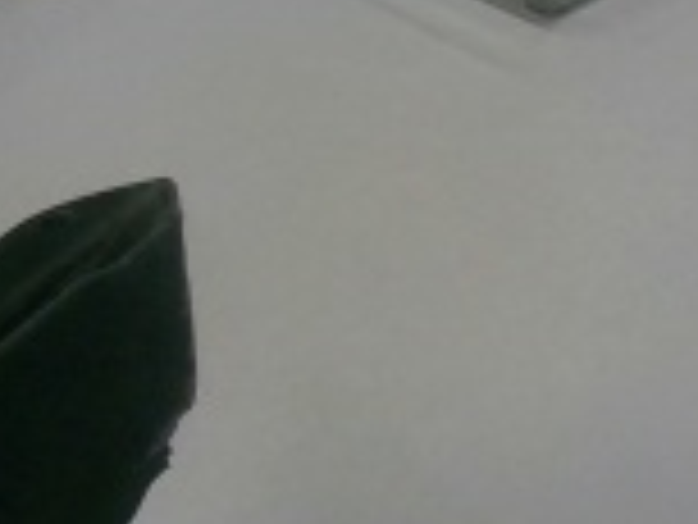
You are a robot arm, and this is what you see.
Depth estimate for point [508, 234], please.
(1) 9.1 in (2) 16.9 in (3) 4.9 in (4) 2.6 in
1

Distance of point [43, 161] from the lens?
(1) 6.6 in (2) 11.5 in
2

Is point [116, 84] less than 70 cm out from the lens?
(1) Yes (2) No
1

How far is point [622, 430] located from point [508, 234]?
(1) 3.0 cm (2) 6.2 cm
2

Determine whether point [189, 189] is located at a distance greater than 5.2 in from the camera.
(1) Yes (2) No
1

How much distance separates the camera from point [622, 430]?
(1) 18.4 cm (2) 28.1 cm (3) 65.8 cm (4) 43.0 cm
1

